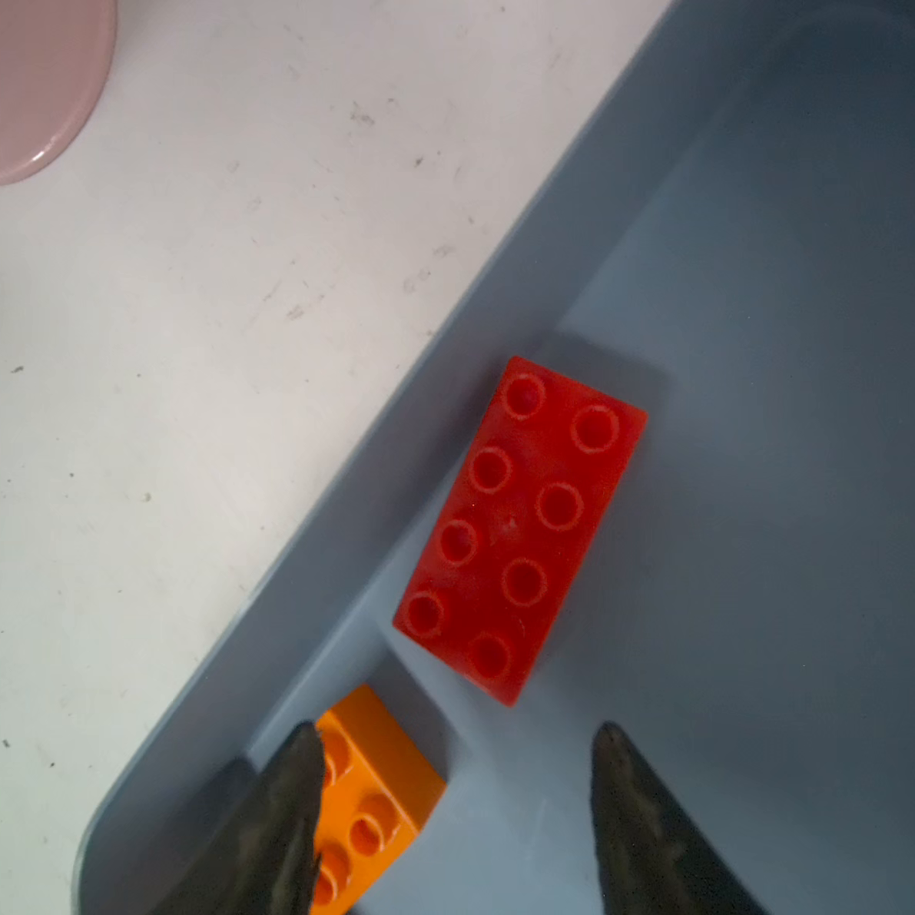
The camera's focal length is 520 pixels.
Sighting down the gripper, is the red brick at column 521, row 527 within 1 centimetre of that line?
no
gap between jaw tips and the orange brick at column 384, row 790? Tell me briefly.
Approximately 3 centimetres.
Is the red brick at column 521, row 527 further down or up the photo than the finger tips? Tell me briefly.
In the photo, the red brick at column 521, row 527 appears further up.
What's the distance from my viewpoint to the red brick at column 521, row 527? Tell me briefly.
11 centimetres.
